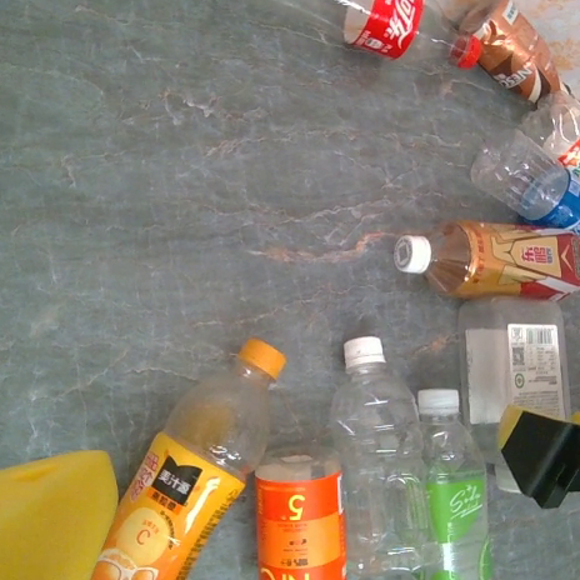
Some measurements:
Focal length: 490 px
If detections are sorted by top-left-origin y in descending order, which comes first, the gold-labelled bottle near column 503, row 258 or the red-labelled bottle near column 390, row 11?
The gold-labelled bottle
Numbering them 1 and 2 from the right in this photo, which gets number 1, the red-labelled bottle near column 390, row 11 or the gold-labelled bottle near column 503, row 258?
The gold-labelled bottle
Starting from the middle of the photo, should the arm slide right or left to touch the red-labelled bottle near column 390, row 11?
Right
Trimming the image upward from its lower edge, which of the gold-labelled bottle near column 503, row 258 or the red-labelled bottle near column 390, row 11 is the first to be trimmed off?
The gold-labelled bottle
